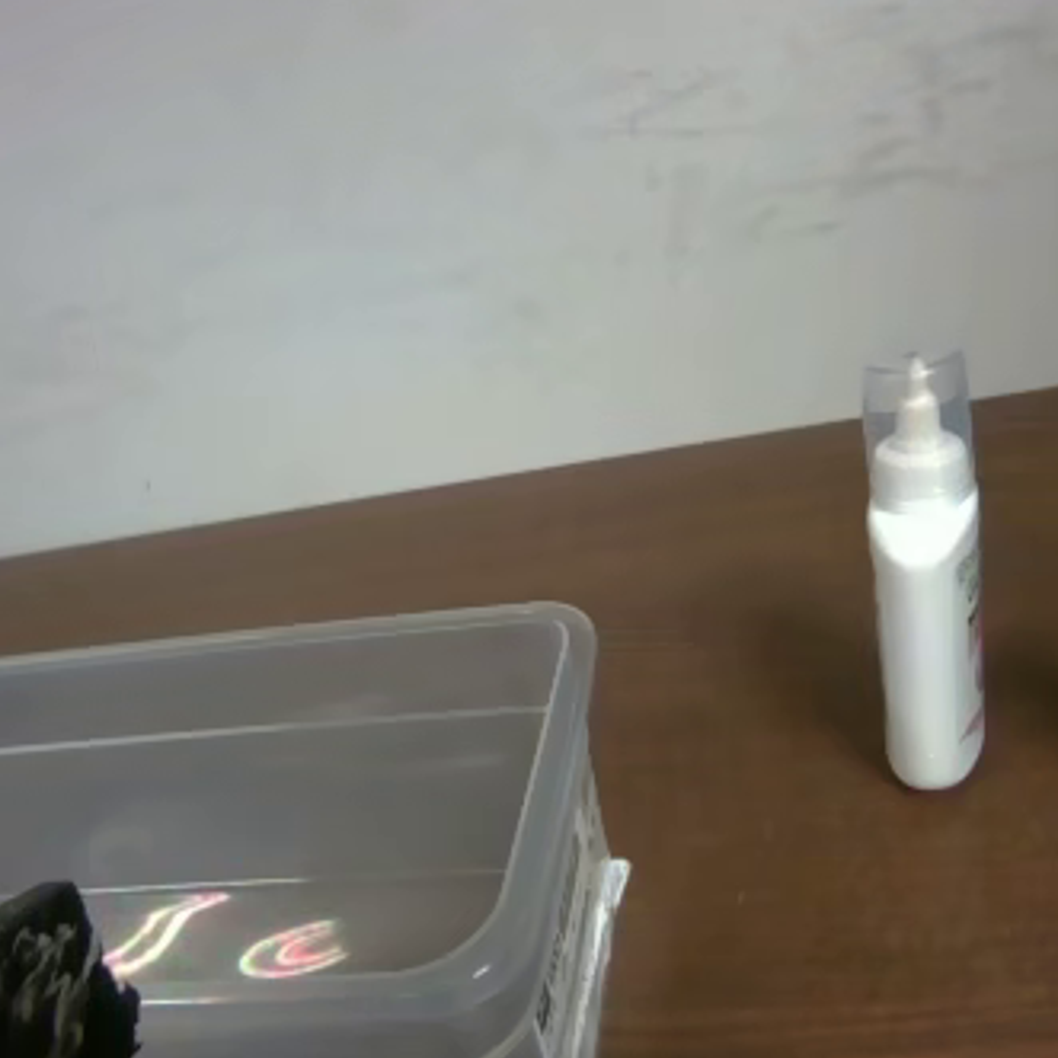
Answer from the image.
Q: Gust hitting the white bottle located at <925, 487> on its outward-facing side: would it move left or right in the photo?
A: left
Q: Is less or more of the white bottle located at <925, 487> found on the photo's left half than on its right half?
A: less
